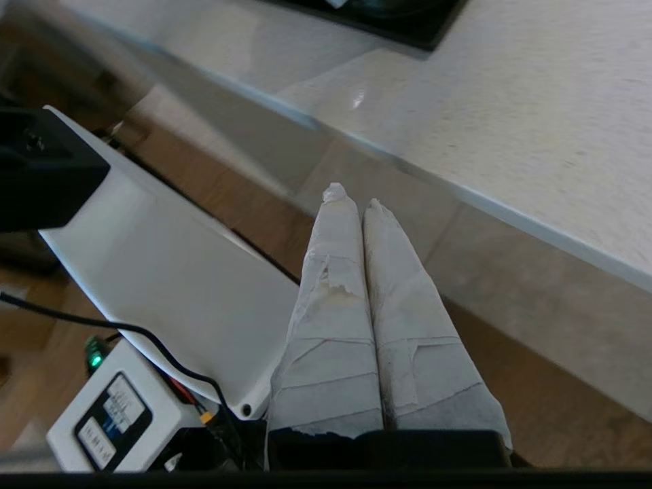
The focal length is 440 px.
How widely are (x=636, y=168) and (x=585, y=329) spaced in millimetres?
901

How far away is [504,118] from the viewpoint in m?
0.378

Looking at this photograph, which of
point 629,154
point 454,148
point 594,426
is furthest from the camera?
point 594,426

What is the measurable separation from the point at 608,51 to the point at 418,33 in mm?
167

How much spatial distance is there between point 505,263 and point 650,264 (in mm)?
934

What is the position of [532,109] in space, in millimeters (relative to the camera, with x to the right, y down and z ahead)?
(174, -114, 371)

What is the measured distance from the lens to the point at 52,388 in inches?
67.20

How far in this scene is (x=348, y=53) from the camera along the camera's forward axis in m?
0.476

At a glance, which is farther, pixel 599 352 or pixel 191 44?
pixel 599 352

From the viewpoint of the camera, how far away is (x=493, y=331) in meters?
1.171

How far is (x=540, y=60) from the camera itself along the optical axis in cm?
38.1

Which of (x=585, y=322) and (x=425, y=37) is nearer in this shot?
(x=425, y=37)

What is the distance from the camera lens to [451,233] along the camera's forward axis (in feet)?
4.185

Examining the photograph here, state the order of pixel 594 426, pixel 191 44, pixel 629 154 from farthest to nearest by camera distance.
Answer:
pixel 594 426, pixel 191 44, pixel 629 154

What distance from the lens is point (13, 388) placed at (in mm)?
1826

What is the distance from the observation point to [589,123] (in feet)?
1.139

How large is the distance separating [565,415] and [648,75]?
0.954 meters

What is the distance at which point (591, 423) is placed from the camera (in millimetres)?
1027

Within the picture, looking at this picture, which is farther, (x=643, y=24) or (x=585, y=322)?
(x=585, y=322)

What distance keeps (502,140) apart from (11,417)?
2166 millimetres

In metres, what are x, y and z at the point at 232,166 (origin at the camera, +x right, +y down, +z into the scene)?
(-0.331, -0.276, 1.555)

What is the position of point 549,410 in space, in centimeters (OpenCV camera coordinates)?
(54.5, 40.6, 107.1)
